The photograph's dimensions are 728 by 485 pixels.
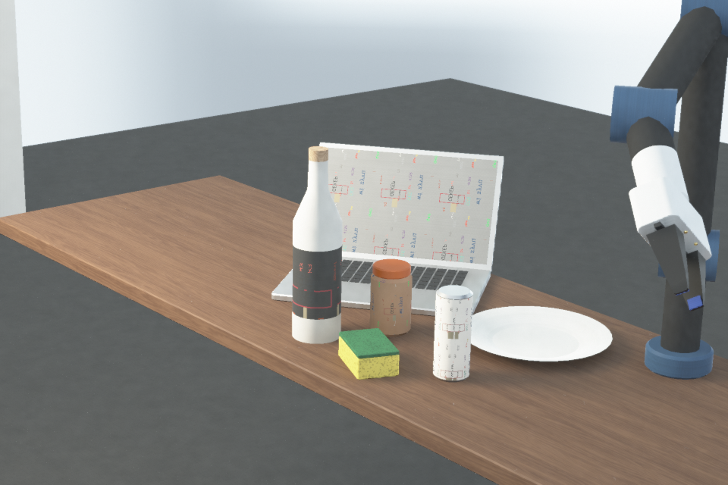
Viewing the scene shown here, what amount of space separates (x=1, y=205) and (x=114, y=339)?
1221mm

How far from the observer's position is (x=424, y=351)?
88.33 inches

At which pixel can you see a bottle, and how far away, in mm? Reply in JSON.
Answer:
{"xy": [317, 258], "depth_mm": 2221}

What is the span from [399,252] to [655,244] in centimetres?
87.1

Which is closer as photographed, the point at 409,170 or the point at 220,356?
the point at 409,170

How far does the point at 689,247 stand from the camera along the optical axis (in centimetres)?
184.6

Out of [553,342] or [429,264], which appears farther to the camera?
[429,264]

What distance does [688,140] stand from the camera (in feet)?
6.814

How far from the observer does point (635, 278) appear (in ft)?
17.368

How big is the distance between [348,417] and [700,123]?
220.9 cm

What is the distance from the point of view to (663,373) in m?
2.162

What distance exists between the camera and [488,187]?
8.547 ft

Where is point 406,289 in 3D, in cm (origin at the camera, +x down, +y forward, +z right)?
(7.4, 227.8, 6.7)

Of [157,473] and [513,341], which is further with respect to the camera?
[157,473]

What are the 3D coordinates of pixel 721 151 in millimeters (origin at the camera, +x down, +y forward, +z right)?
(-440, 7114, 1735)

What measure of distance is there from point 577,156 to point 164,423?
3.441 meters

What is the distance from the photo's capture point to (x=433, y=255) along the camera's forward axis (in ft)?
8.537

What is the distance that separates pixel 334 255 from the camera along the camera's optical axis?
223.0cm

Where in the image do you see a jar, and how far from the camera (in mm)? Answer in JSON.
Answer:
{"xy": [390, 297], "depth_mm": 2271}
